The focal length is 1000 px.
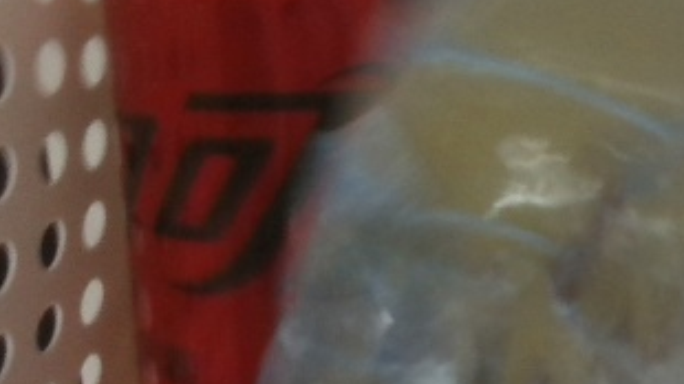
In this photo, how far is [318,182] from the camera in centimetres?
16.3

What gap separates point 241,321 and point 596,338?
5.8 cm

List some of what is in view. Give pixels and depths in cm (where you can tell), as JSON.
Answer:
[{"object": "water bottle", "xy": [550, 276]}, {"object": "red can", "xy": [232, 166], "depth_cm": 16.2}]

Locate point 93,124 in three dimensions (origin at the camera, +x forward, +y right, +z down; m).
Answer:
(0.189, -0.044, -0.012)

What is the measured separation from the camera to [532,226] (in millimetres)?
159

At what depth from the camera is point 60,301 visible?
0.184 meters

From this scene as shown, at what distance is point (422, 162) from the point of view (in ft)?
0.532

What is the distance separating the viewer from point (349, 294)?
0.158 m

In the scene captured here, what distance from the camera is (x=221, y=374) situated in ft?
0.553

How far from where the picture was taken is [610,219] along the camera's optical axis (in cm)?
16.1

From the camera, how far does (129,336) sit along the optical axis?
0.207 meters

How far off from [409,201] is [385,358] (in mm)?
25

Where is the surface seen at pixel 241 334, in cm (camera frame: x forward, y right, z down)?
(16.7, -1.6, 2.3)

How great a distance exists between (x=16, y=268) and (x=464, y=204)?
0.240 feet

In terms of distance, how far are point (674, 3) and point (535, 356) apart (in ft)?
0.236
